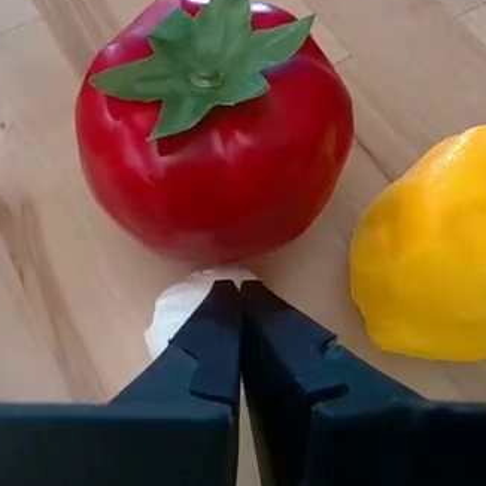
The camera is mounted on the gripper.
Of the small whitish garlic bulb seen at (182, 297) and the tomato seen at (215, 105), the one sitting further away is the small whitish garlic bulb.
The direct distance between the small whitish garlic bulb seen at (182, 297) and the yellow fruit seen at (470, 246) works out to 6.9 cm.
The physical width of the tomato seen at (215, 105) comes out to 6.1 cm.
